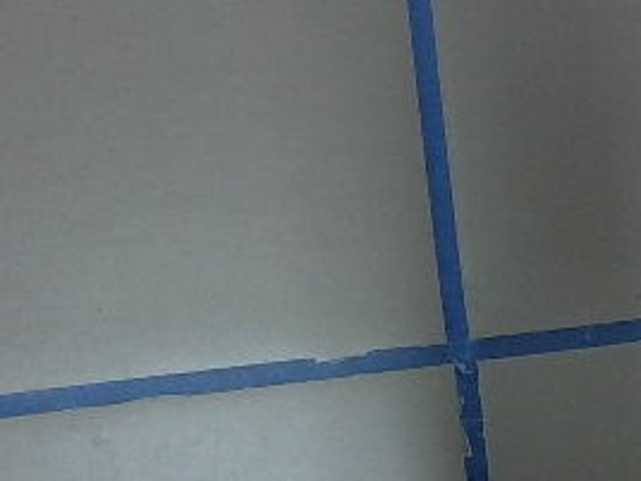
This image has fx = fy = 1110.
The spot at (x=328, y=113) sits 47.9 cm from the camera.
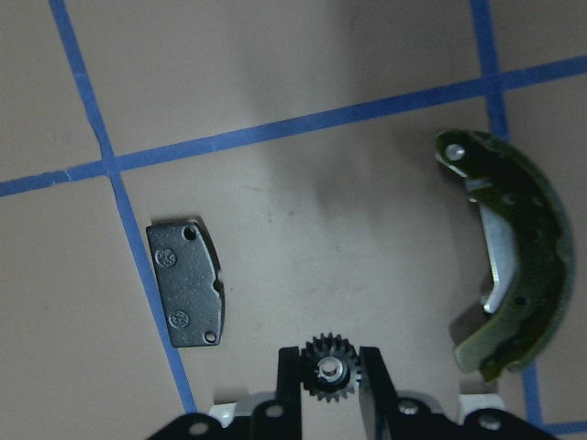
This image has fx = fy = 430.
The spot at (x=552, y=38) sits 23.2 cm from the camera.
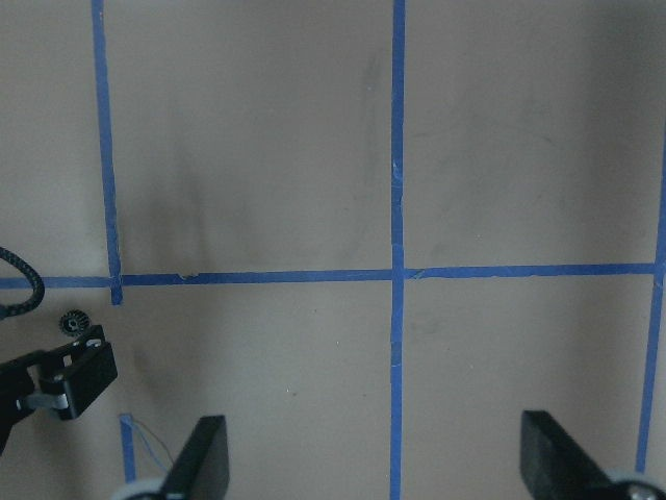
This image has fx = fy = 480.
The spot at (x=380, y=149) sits 41.0 cm from the camera.
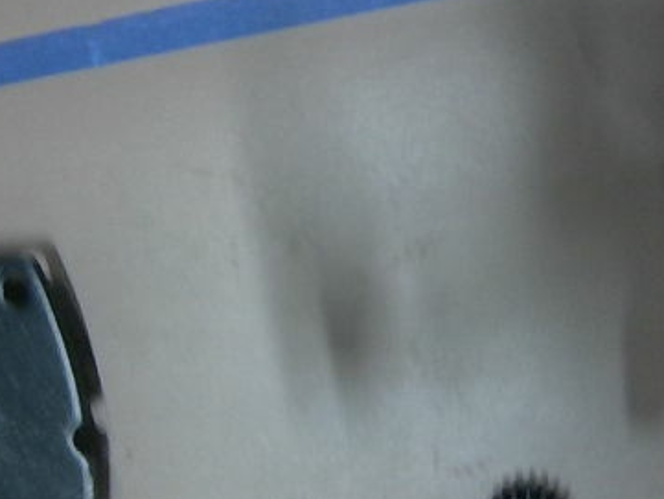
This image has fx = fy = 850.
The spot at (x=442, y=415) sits 20.2 cm from the camera.
